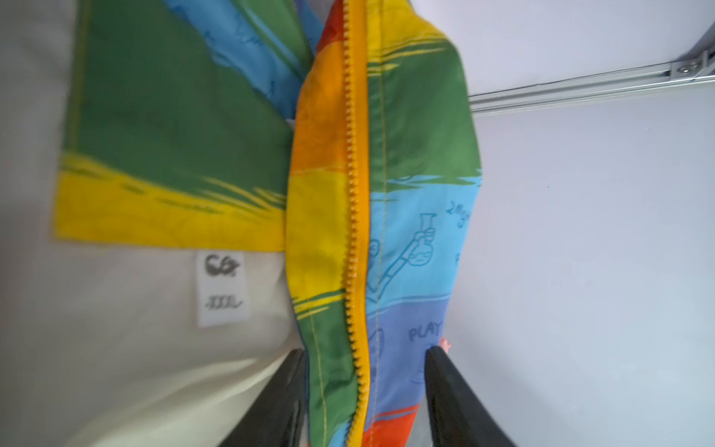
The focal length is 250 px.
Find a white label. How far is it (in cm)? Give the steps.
Location: (222, 288)
Opposite edges: (220, 251), (223, 324)
Apparent size = sqrt((223 - 220)**2 + (324 - 251)**2) = 73 px
Actual size ~ 2.1 cm
Distance = focal length * actual size / apparent size = 250 * 2.1 / 73 = 7.2 cm
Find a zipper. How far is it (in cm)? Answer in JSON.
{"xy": [354, 194], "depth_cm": 8.7}
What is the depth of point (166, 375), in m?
0.066
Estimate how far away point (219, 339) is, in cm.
7.6
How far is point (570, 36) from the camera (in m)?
0.386
